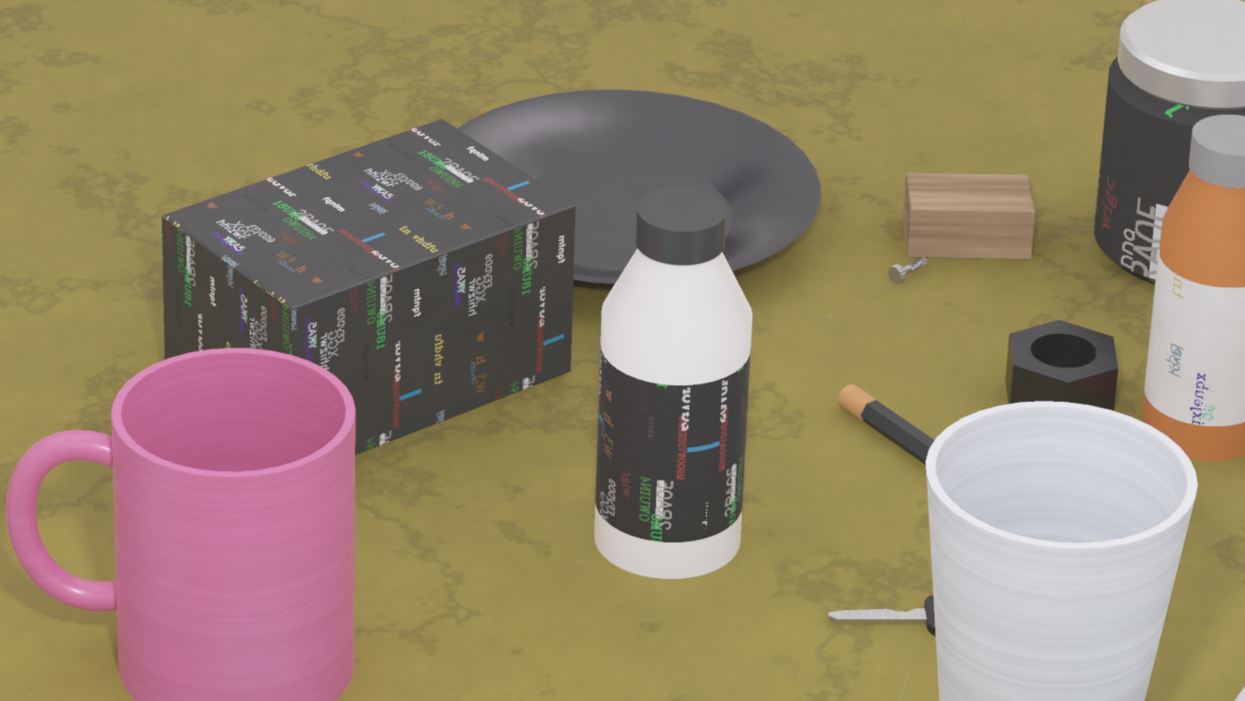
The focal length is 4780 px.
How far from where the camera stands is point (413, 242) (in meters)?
1.701

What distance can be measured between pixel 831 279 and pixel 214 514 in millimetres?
381

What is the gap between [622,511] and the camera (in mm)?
1644

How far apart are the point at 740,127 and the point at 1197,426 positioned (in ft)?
0.872

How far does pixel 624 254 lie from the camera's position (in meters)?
1.833

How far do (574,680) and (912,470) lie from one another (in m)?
0.182

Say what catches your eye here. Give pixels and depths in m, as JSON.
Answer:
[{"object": "nut", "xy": [1062, 366], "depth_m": 1.769}, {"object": "bottle", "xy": [673, 395], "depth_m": 1.613}]

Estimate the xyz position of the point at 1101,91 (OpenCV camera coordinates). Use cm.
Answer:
(19.7, -10.7, 196.9)

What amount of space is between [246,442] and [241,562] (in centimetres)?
7.5

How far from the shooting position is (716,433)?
5.335ft

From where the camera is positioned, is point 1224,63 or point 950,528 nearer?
point 950,528

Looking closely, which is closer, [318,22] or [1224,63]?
[1224,63]

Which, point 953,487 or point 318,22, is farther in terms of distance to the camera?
point 318,22

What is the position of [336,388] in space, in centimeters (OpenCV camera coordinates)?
(-9.4, 1.2, 156.3)

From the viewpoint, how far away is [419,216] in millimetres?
1717

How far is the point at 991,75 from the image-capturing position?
197.8 centimetres

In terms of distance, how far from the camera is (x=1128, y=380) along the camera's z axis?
177.4cm

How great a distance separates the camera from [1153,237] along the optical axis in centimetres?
181.8
